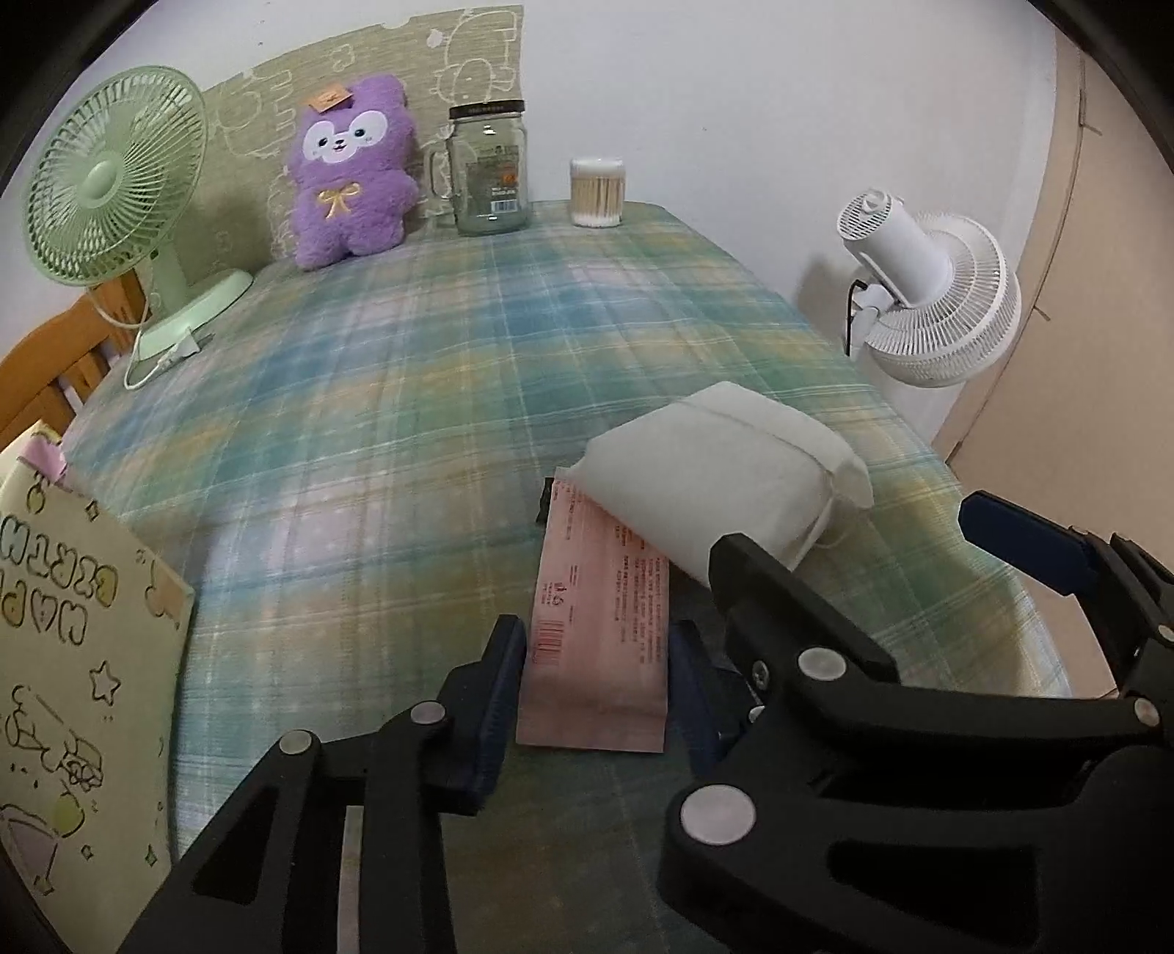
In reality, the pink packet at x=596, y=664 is 37 mm wide.
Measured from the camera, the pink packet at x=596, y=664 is 115 mm away.
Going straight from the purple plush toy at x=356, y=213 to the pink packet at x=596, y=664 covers 445 mm.
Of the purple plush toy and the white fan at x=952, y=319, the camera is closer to the purple plush toy.
